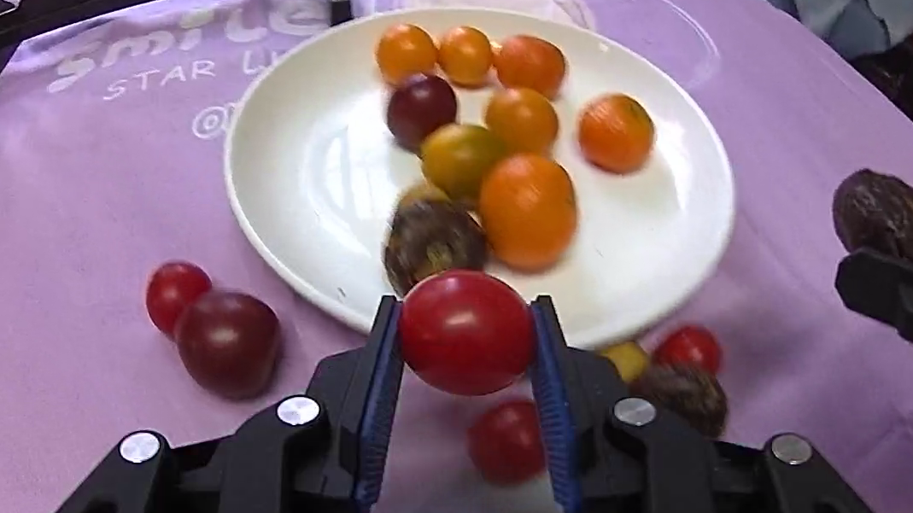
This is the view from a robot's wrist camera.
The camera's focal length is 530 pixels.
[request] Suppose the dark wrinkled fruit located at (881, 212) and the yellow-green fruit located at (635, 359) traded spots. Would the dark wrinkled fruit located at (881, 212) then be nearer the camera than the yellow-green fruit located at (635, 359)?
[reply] no
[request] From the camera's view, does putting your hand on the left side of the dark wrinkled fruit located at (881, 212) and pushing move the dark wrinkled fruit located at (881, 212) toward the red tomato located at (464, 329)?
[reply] no
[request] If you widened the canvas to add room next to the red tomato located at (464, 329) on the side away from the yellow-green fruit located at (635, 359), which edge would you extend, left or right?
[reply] left
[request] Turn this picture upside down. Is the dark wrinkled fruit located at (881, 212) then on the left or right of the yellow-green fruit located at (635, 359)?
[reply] left
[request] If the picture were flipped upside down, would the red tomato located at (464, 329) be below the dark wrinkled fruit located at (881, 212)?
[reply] no
